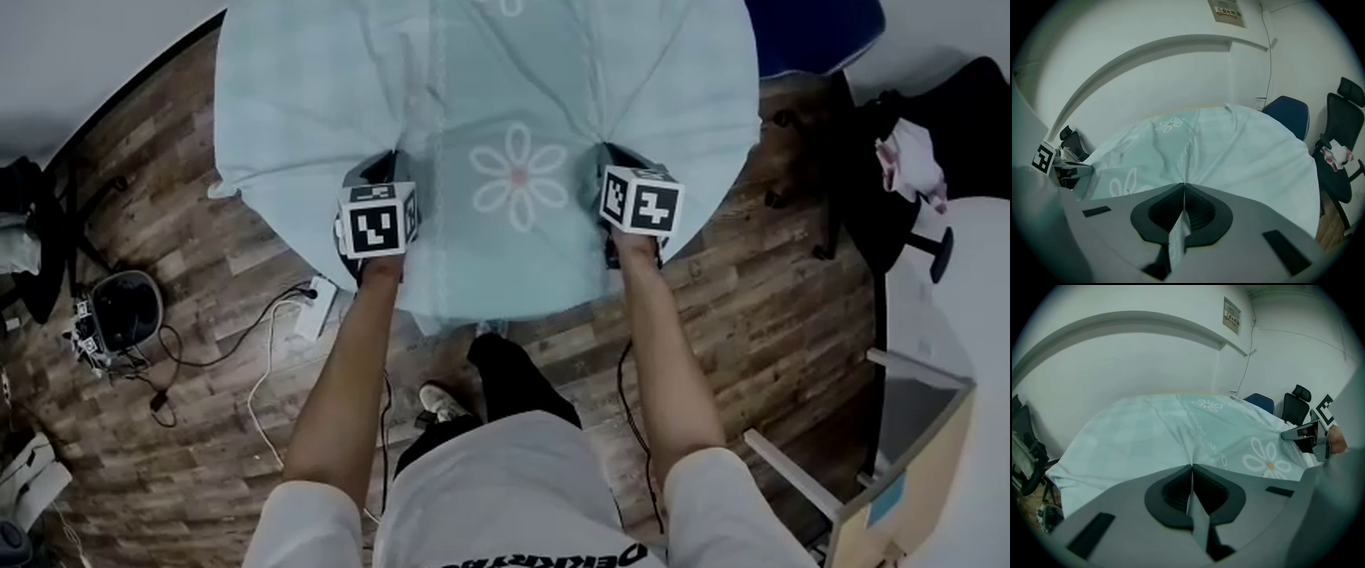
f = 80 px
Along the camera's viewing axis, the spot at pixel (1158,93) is 88.7 centimeters out.
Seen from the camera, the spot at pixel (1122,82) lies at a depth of 72.3 centimeters.
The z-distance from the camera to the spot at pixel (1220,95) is 99.7 centimeters.
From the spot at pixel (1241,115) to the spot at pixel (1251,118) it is 4.7 centimeters.
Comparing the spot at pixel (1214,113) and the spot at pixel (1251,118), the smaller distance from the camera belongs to the spot at pixel (1251,118).
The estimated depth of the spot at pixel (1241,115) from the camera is 32.1 centimeters.
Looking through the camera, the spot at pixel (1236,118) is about 31.0 centimeters away.
